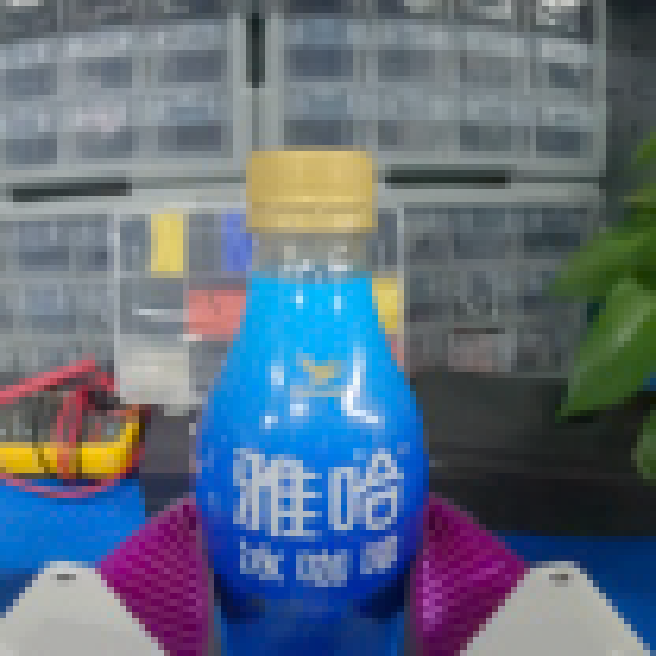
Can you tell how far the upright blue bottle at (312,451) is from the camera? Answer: About 9.7 cm.
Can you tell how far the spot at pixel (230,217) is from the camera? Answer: About 32.4 cm.
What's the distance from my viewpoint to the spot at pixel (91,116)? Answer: About 32.4 cm.
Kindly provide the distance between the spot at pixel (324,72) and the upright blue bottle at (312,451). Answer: About 29.8 cm.
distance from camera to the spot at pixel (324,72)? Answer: About 33.0 cm.
